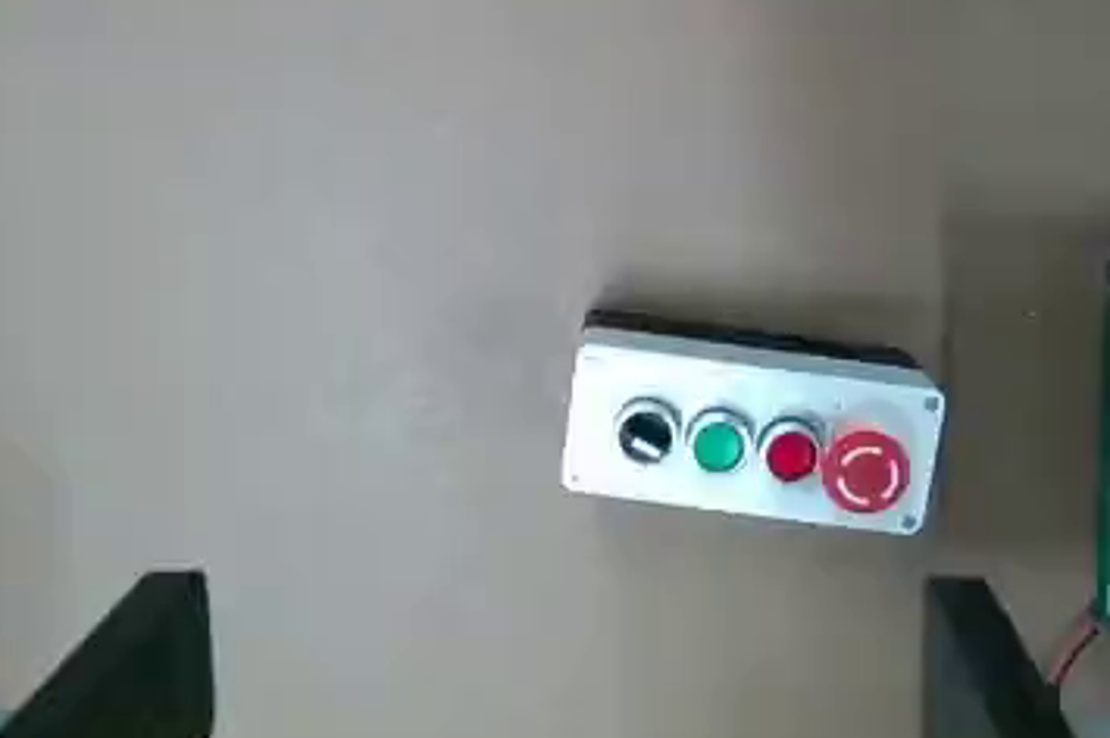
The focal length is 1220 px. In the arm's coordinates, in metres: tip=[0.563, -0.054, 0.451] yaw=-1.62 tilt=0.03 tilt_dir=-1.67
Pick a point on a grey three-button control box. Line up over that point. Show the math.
Grey three-button control box: pixel (748, 433)
Going straight down, the gripper lands at: (611, 187)
Error right in the image: about 0.062 m
Error up in the image: about -0.105 m
Image right, in the arm's axes = (cos(yaw), sin(yaw)) = (cos(-1.62), sin(-1.62)) = (-0.049, -0.999)
Image up, in the arm's axes = (-sin(yaw), cos(yaw)) = (0.999, -0.049)
Move = error right * image right + error up * image up = 0.062 * (-0.049, -0.999) + (-0.105) * (0.999, -0.049) = (-0.108, -0.057) m
New position = tip + move = (0.563, -0.054) + (-0.108, -0.057) = (0.455, -0.111) m
Distance to move = sqrt((-0.108)^2 + (-0.057)^2) = 0.122 m
Lined up to begin with (within 0.02 m)? 0.122 >= 0.02, so no
